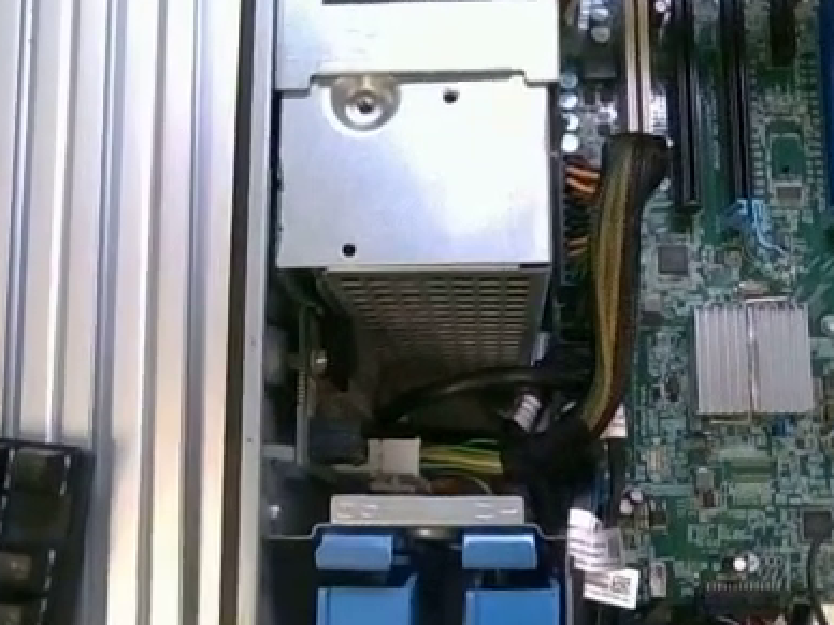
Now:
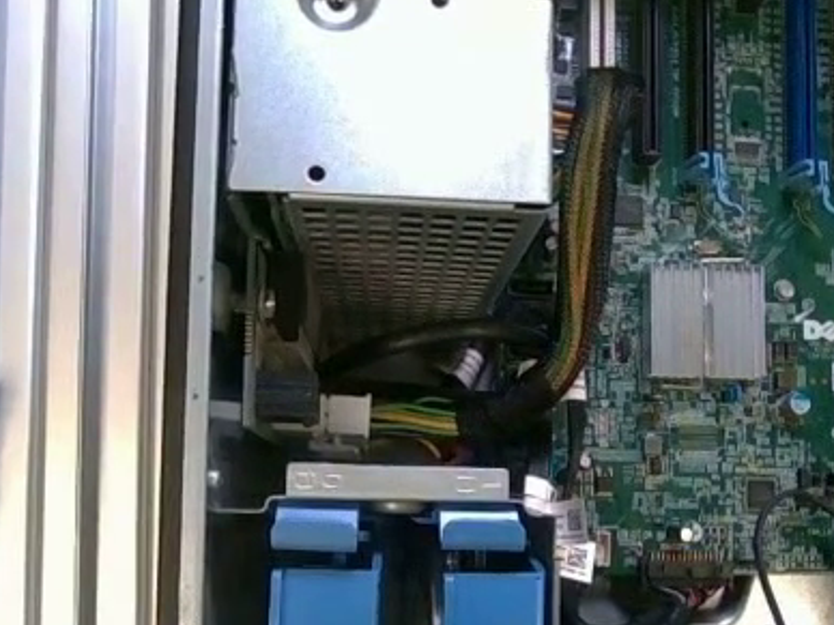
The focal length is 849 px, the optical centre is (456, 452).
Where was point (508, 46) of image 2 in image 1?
[510, 131]
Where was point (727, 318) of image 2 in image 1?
[772, 355]
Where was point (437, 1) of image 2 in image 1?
[448, 97]
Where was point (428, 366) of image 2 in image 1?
[488, 411]
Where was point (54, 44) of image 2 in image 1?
[160, 146]
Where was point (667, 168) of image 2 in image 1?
[710, 216]
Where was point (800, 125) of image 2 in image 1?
out of view
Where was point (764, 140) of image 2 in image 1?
[805, 183]
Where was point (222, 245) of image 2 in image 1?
[278, 313]
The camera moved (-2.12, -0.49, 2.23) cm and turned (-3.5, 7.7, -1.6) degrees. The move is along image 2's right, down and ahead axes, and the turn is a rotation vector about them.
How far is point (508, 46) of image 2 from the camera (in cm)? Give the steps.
Match in image 1: (510, 131)
Lens distortion: small
With the camera's turn undone = (510, 131) rotated by (3.5, -7.7, 1.6) degrees = (406, 70)
Shift in x = 406 - 508 = -102 px
Pixels from centre = 406 - 456 = -50 px
Depth = (focal length · move right - pixels from centre · move ahead) / shift = (849 · (-2.12) - (-50) · 2.23) / (-102) = (-1799.88 - (-111.5)) / (-102) = -1688.38 / (-102) = 16.6 cm
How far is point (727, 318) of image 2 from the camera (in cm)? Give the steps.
Match in image 1: (772, 355)
Lens distortion: small
With the camera's turn undone = (772, 355) rotated by (3.5, -7.7, 1.6) degrees = (653, 314)
Shift in x = 653 - 727 = -74 px
Pixels from centre = 653 - 456 = 197 px
Depth = (focal length · move right - pixels from centre · move ahead) / shift = (849 · (-2.12) - 197 · 2.23) / (-74) = (-1799.88 - 439.31) / (-74) = -2239.19 / (-74) = 30.3 cm
